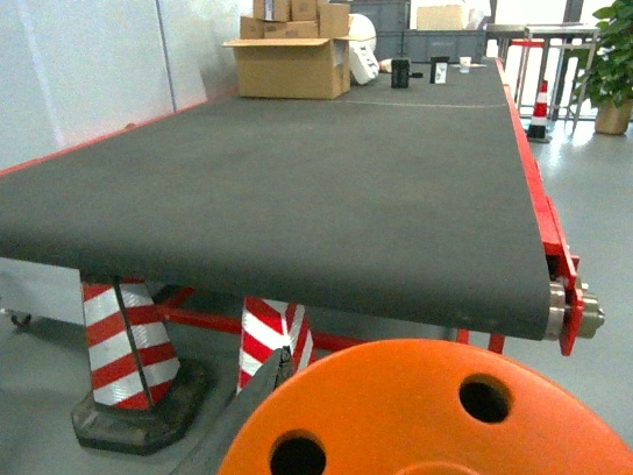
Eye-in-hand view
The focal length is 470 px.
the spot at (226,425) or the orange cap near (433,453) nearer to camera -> The orange cap near (433,453).
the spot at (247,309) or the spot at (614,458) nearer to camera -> The spot at (614,458).
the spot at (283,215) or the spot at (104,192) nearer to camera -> The spot at (283,215).
